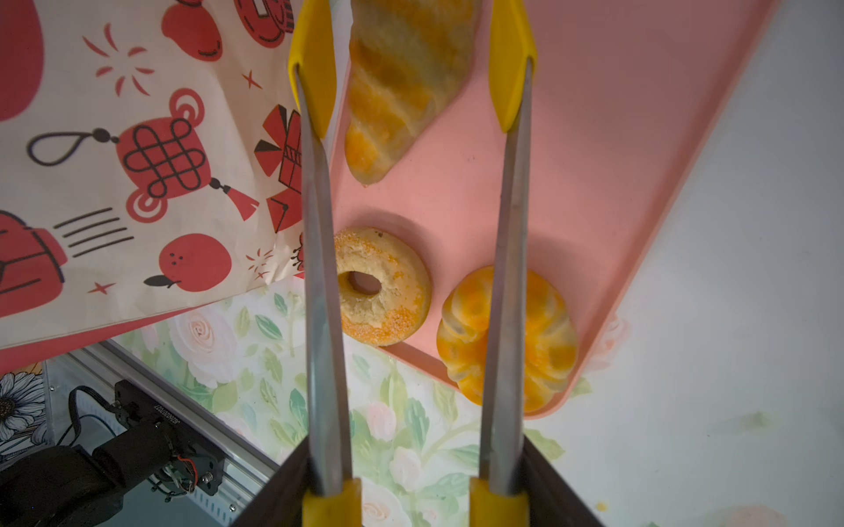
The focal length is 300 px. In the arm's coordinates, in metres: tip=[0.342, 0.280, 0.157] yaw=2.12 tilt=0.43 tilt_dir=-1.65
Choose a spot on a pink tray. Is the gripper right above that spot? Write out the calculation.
Pink tray: pixel (640, 66)
Going straight down, the gripper lands at: (469, 330)
Gap right in the picture ~ 0.080 m
Gap up in the picture ~ 0.141 m
Picture right, in the arm's axes = (cos(yaw), sin(yaw)) = (cos(2.12), sin(2.12)) = (-0.522, 0.853)
Picture up, in the arm's axes = (-sin(yaw), cos(yaw)) = (-0.853, -0.522)
Move = gap right * picture right + gap up * picture up = 0.080 * (-0.522, 0.853) + 0.141 * (-0.853, -0.522) = (-0.162, -0.005) m
New position = tip + move = (0.342, 0.280) + (-0.162, -0.005) = (0.180, 0.275) m
Distance to move = sqrt((-0.162)**2 + (-0.005)**2) = 0.162 m
Lined up (within 0.02 m)? 0.162 >= 0.02, so no
